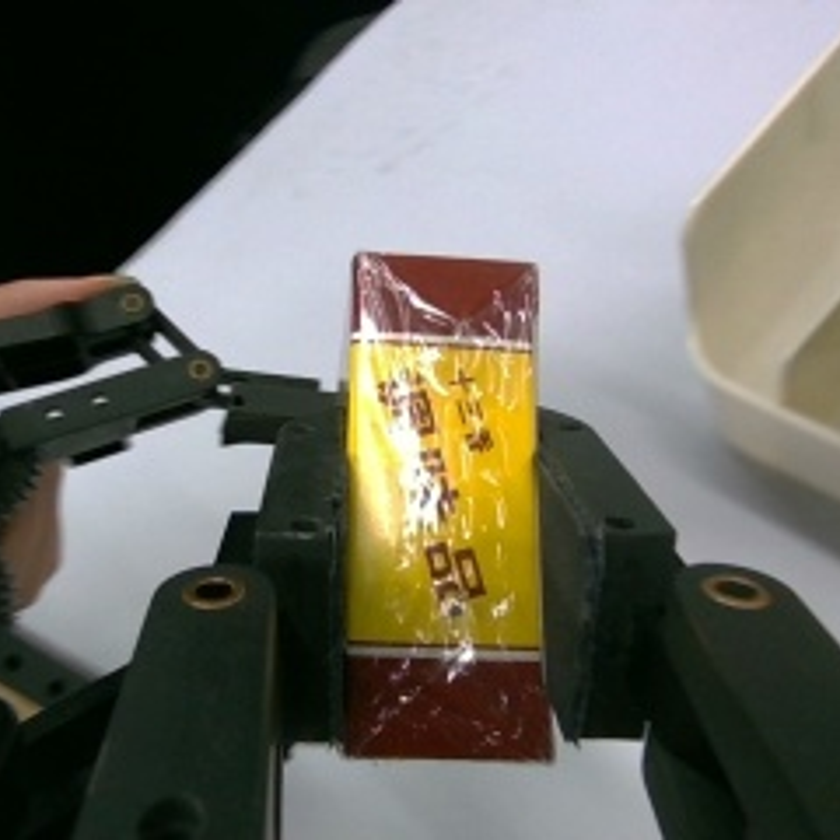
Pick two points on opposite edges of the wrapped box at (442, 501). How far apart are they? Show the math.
Real size: about 6.5 cm
Edge pixels: (436, 262), (450, 758)
Apparent size = sqrt((450 - 436)^2 + (758 - 262)^2) = 496 px
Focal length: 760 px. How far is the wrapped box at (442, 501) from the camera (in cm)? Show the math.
Depth = focal length * real size / apparent size = 760 * 6.5 / 496 = 10.0 cm
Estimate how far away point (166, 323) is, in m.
0.180
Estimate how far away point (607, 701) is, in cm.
7.9
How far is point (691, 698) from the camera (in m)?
0.064
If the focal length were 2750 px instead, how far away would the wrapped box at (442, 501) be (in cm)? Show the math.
Depth = focal length * real size / apparent size = 2750 * 6.5 / 496 = 36.0 cm
